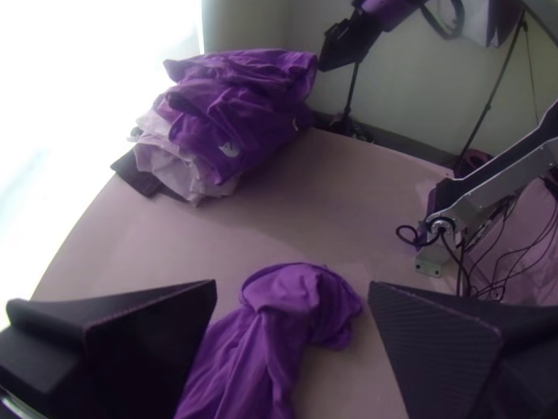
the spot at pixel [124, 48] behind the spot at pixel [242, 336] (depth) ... 0.220 meters
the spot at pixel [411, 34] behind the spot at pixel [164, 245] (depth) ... 0.919 meters
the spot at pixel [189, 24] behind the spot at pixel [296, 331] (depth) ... 0.443 meters
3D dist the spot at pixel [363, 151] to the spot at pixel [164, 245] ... 0.472 meters
